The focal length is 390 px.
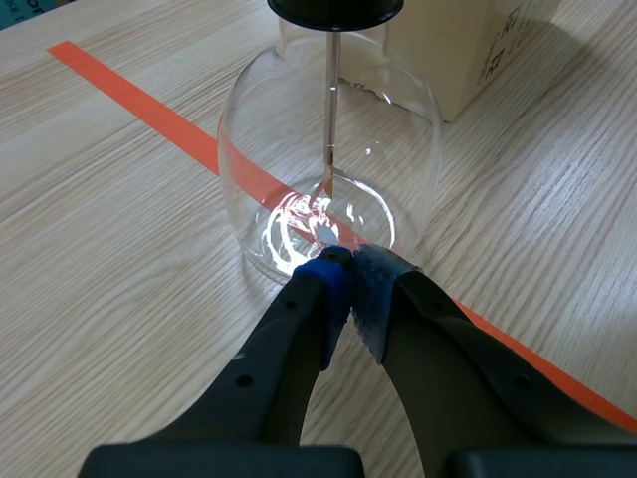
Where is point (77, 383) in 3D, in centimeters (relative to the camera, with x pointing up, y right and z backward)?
(-5.9, -10.5, -16.6)

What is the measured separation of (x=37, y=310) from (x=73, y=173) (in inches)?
3.57

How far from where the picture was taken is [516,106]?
0.263 meters

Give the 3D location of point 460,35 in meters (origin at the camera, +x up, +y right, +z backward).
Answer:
(0.116, 0.075, -0.211)

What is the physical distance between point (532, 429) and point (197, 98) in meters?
0.280

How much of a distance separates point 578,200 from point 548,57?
0.475 feet

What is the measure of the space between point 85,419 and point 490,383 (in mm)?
163

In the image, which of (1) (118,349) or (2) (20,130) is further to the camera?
(2) (20,130)

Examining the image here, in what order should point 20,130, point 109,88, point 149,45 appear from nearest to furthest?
point 20,130, point 109,88, point 149,45

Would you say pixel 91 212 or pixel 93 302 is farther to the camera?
pixel 91 212

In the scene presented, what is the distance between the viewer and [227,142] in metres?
0.145

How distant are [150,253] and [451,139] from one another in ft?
0.622

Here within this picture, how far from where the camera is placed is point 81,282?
19.3cm

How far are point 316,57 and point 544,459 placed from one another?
0.113m

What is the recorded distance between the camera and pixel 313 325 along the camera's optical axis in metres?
0.090

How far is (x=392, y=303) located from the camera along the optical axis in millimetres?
100

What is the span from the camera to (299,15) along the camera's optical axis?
0.104 m

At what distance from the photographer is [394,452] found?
150mm

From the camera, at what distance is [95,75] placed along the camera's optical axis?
11.47 inches

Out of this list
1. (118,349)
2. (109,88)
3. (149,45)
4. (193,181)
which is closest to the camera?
(118,349)

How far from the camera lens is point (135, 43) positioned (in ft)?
1.036

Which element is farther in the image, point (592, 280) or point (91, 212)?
point (91, 212)

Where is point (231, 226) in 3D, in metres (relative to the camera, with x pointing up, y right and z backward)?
(0.011, -0.048, -0.209)
